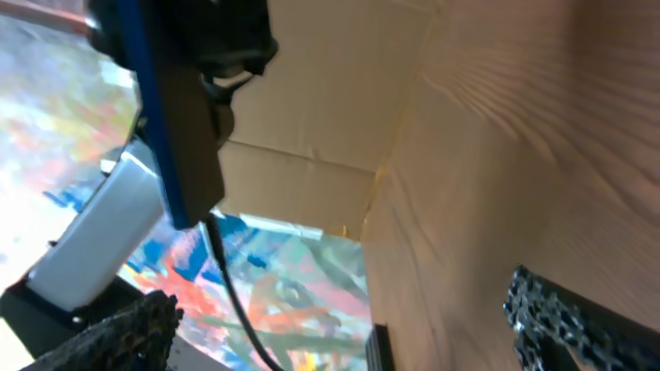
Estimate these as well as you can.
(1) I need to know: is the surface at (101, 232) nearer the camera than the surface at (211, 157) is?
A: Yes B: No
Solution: B
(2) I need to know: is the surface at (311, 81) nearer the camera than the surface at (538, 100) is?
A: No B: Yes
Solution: A
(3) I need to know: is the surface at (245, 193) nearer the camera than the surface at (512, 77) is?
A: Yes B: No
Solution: B
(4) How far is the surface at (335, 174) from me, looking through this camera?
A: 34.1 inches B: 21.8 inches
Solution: A
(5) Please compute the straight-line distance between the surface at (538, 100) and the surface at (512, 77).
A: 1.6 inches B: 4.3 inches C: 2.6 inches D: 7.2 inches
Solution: C
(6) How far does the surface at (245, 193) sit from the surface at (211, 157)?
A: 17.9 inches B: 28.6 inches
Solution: B
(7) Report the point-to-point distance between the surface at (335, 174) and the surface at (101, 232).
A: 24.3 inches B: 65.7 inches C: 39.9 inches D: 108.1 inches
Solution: A
